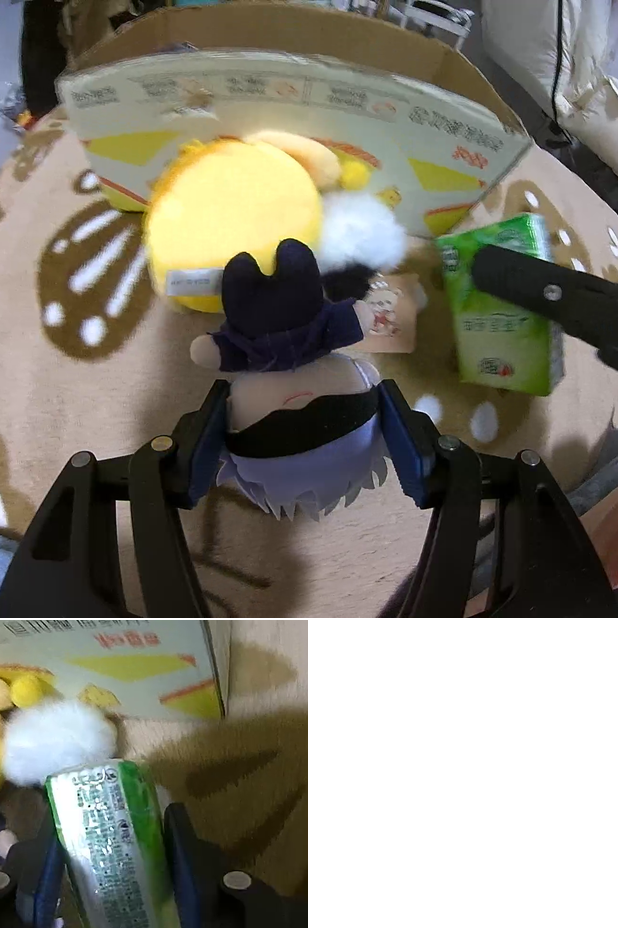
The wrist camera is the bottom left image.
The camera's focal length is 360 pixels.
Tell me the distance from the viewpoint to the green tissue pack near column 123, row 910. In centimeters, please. Roughly 10.0 centimeters from the viewpoint.
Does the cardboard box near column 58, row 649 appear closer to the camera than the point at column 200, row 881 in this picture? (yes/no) No.
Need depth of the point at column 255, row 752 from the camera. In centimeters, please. Roughly 18.4 centimeters.
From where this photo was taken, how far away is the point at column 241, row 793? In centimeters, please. Maybe 18.1 centimeters.
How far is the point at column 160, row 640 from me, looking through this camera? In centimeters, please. That's 12.4 centimeters.
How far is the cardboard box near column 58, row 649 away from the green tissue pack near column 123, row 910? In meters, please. roughly 0.102 meters
